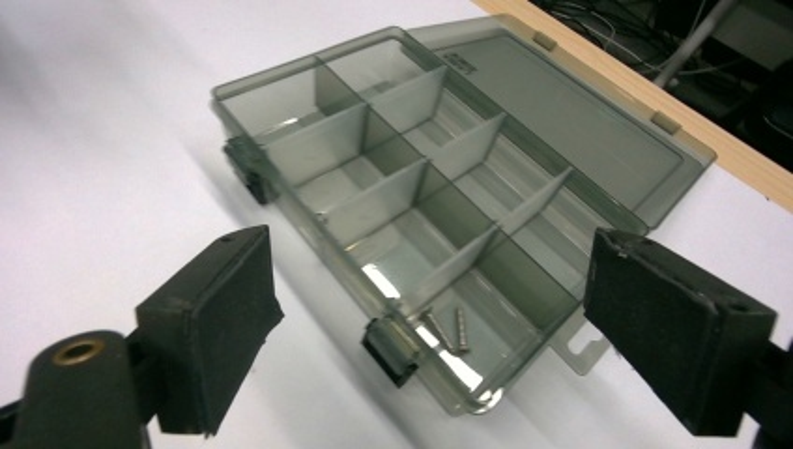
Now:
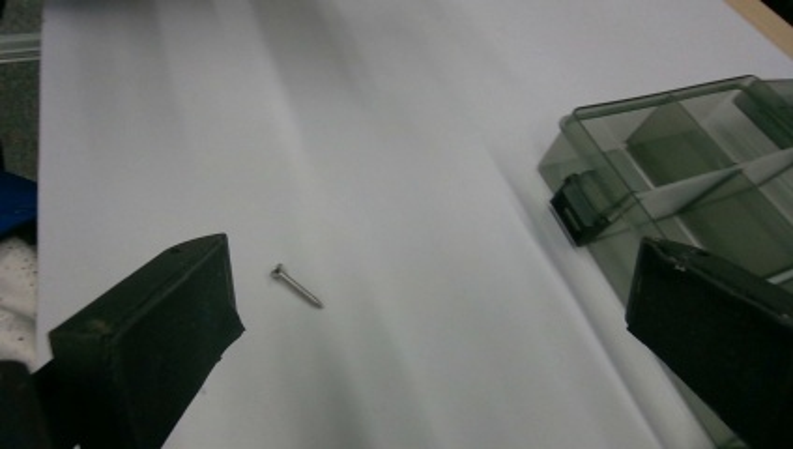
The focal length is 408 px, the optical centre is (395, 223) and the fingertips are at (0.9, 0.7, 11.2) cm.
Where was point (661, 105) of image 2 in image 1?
[316, 68]
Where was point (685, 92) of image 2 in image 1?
[332, 52]
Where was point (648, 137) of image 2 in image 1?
[328, 100]
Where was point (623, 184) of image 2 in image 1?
[254, 143]
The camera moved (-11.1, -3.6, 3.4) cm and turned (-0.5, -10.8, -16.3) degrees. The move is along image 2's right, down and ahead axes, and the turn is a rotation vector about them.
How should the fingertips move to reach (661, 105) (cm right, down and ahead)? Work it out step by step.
In image 1: (316, 68)
Lens distortion: small
Corrected for the turn = (316, 68) rotated by (0.5, 10.8, 16.3) degrees = (439, 60)
Disparity in x = 439 - 661 = -222 px
Pixels from centre = 439 - 395 = 44 px
Depth = (focal length · move right - pixels from centre · move ahead) / disparity = (408 · (-11.1) - 44 · 3.4) / (-222) = (-4528.8 - 149.6) / (-222) = -4678.4 / (-222) = 21.1 cm
Right of the camera ≈ 13.9 cm
Down from the camera ≈ -6.2 cm
Offset = (right, down, depth) - fingertips = (13.9, -6.2, 21.1) - (0.9, 0.7, 11.2) = (13.0, -6.9, 9.9) cm
Would the fingertips close on that exact spot? no
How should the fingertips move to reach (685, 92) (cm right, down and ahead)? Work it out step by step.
In image 1: (332, 52)
Lens distortion: small
Corrected for the turn = (332, 52) rotated by (0.5, 10.8, 16.3) degrees = (459, 48)
Disparity in x = 459 - 685 = -226 px
Pixels from centre = 459 - 395 = 64 px
Depth = (focal length · move right - pixels from centre · move ahead) / disparity = (408 · (-11.1) - 64 · 3.4) / (-226) = (-4528.8 - 217.6) / (-226) = -4746.4 / (-226) = 21.0 cm
Right of the camera ≈ 15.1 cm
Down from the camera ≈ -6.8 cm
Offset = (right, down, depth) - fingertips = (15.1, -6.8, 21.0) - (0.9, 0.7, 11.2) = (14.2, -7.5, 9.8) cm
Would the fingertips close on that exact spot? no
